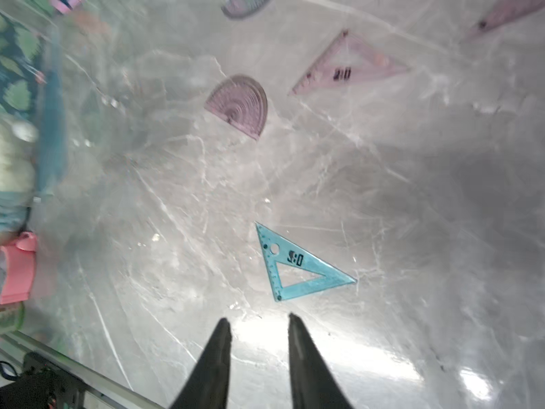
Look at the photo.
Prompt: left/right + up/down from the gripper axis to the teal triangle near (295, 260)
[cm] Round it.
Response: 4 cm to the right, then 6 cm down

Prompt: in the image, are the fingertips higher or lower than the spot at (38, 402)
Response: Higher

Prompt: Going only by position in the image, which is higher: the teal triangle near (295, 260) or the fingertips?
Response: The teal triangle near (295, 260)

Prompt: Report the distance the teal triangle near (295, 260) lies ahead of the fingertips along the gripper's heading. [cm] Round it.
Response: Approximately 11 cm

